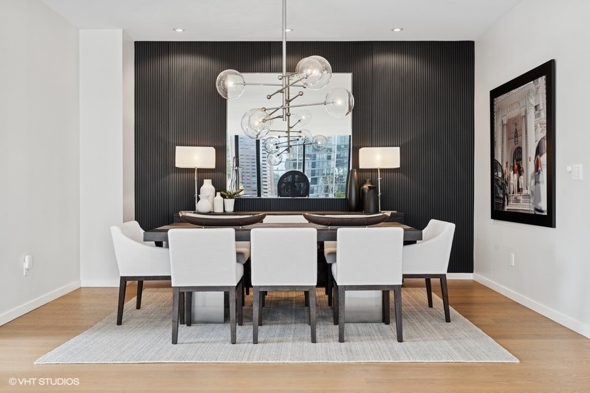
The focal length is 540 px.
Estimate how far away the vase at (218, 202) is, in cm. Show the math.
Endpoints: (218, 192), (218, 212)
Actual size ≈ 23.5 cm
Apparent size = 212 - 192 = 20 px
Distance = focal length · actual size / apparent size = 540 · 23.5 / 20 = 634.5 cm
